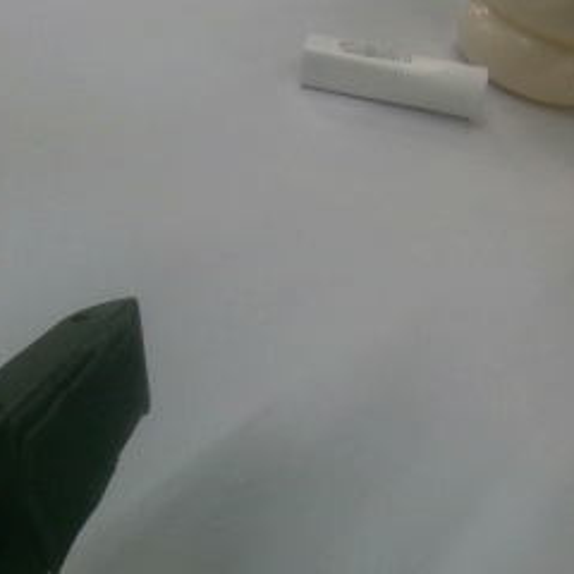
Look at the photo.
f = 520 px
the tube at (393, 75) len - 88 millimetres
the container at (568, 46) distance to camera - 258 millimetres
